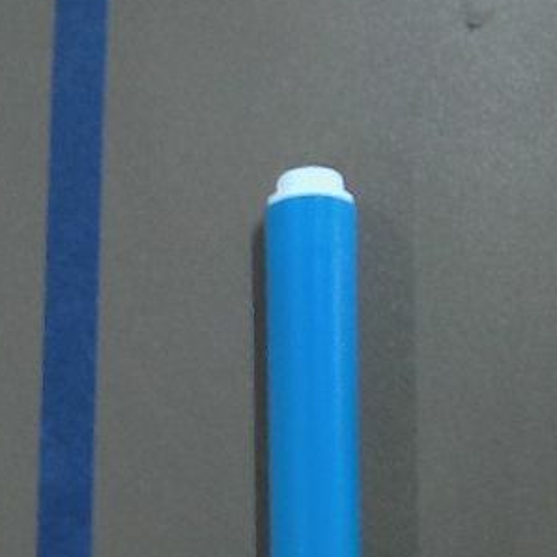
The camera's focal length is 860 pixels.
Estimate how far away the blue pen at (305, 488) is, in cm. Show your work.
Physical size ≈ 1.6 cm
Endpoints: (269, 489), (360, 487)
Apparent size = sqrt((360 - 269)^2 + (489 - 487)^2) = 91 px
Depth = focal length * physical size / apparent size = 860 * 1.6 / 91 = 15.1 cm
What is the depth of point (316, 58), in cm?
16.4
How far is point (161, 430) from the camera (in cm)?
15.8
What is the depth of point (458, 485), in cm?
15.6
